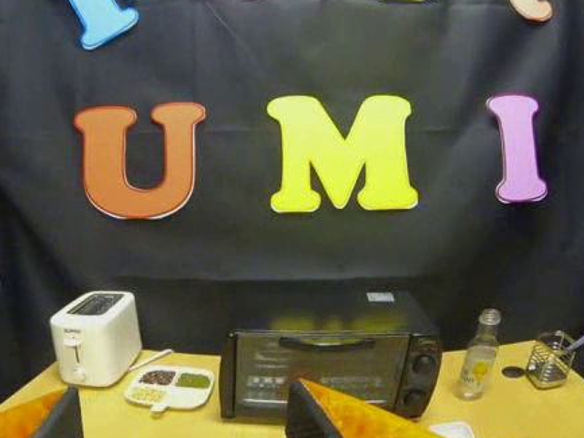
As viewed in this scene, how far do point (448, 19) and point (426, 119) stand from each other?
31.1 centimetres

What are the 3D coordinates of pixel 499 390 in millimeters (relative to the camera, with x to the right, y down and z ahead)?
(408, 352, 685)

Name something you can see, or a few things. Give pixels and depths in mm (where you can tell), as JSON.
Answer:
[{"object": "white toaster", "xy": [95, 337], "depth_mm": 658}, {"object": "small clear bottle", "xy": [479, 355]}, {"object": "black electric oven", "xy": [327, 368], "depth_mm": 599}]

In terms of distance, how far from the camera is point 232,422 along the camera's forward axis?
0.623 metres

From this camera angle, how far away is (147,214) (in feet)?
3.002

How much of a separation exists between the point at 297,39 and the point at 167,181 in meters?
0.483

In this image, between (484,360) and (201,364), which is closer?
(484,360)

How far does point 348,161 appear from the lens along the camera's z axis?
37.33 inches

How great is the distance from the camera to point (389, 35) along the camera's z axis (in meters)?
0.927

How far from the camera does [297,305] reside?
698mm

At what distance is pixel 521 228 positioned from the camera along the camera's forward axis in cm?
95.0

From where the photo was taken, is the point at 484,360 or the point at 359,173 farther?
the point at 359,173

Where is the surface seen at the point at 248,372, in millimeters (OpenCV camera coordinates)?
(-55, 259, 603)

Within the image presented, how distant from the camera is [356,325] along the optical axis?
609mm

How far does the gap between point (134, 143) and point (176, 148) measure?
98 mm

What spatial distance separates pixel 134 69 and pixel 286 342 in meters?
0.765

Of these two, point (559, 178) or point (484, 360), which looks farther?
point (559, 178)

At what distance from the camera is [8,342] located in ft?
2.786
